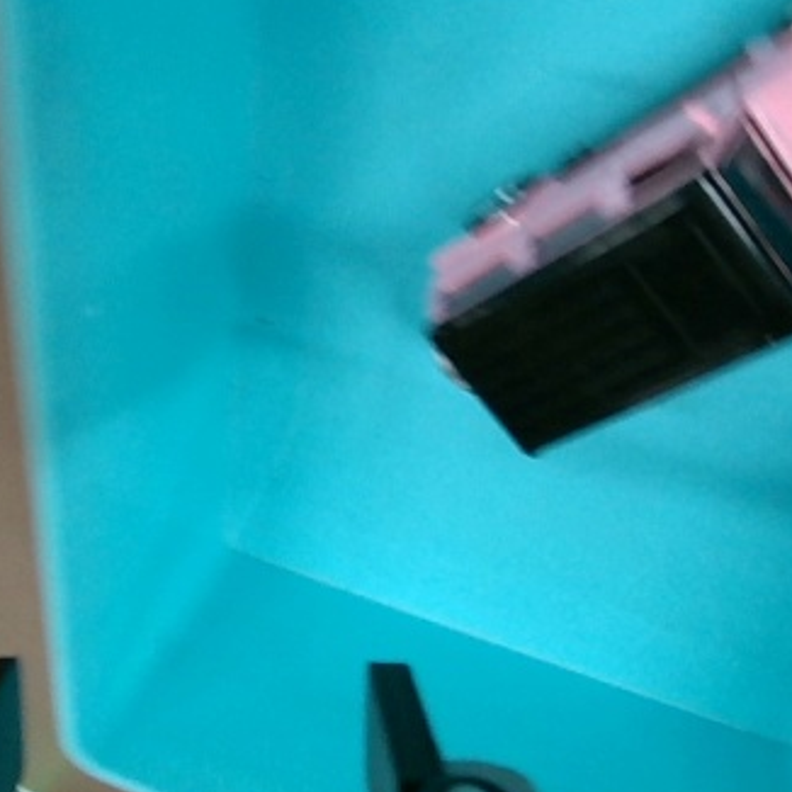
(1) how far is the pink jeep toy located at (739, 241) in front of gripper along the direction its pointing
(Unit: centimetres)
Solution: 3.4 centimetres
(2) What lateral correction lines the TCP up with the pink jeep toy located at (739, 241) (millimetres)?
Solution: right 108 millimetres
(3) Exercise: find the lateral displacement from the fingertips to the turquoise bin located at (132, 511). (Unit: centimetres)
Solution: left 2.6 centimetres
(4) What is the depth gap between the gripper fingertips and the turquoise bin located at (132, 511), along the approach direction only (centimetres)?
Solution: 11.6 centimetres
